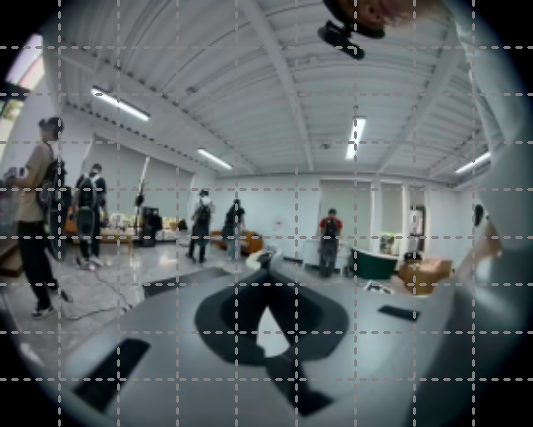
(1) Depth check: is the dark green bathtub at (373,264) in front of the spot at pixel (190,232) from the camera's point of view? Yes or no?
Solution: Yes.
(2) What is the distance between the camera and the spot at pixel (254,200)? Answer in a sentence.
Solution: The spot at pixel (254,200) is at a depth of 4.13 m.
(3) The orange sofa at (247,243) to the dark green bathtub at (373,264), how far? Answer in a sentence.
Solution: From the orange sofa at (247,243) to the dark green bathtub at (373,264) it is 3.03 m.
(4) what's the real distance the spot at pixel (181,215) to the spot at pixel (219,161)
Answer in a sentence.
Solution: The straight-line distance between the spot at pixel (181,215) and the spot at pixel (219,161) is 2.39 m.
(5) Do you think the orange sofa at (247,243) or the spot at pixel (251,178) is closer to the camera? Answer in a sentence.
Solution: Of the orange sofa at (247,243) and the spot at pixel (251,178), the one in front from the camera's view is the orange sofa at (247,243).
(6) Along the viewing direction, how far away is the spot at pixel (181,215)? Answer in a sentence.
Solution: From the lens, the spot at pixel (181,215) is about 3.86 m away.
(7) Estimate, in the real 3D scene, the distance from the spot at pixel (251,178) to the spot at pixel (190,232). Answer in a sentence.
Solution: The spot at pixel (251,178) and the spot at pixel (190,232) are 2.76 m apart.
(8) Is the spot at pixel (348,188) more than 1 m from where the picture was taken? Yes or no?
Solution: Yes.
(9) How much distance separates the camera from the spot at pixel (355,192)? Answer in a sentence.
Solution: The z-distance from the camera to the spot at pixel (355,192) is 3.11 m.
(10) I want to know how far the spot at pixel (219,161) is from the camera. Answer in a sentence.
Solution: The range from the camera to the spot at pixel (219,161) is 3.00 m.
